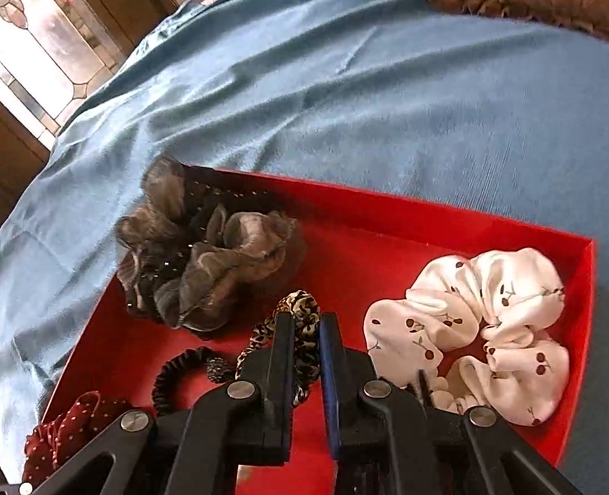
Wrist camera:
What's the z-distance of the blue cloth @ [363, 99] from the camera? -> 9.5 in.
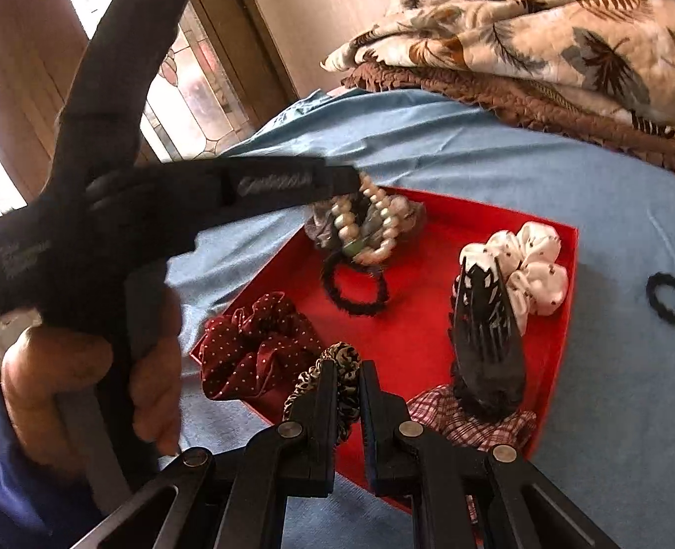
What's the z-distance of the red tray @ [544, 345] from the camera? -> 6.7 in.
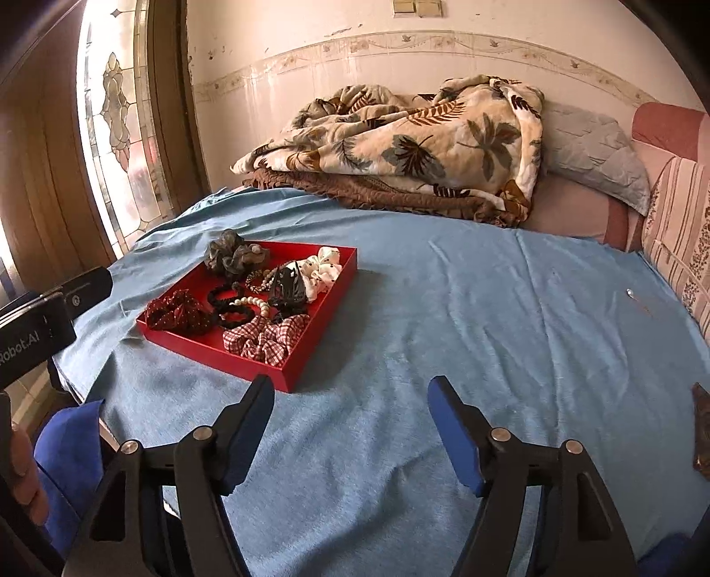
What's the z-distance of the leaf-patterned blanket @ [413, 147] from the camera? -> 20.3 in.
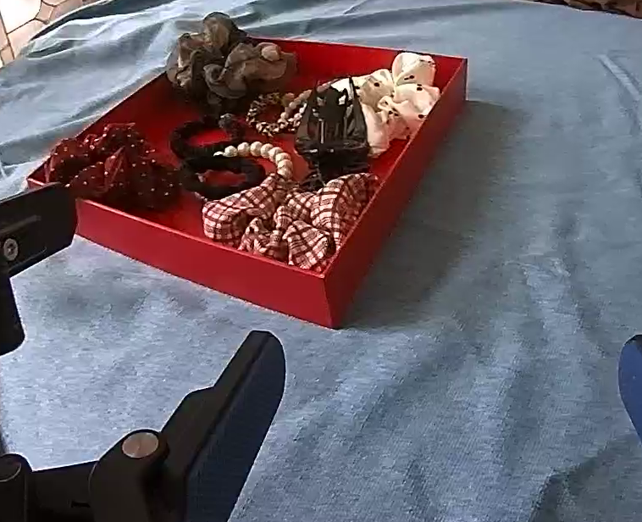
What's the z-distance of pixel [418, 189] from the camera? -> 12.1 in.
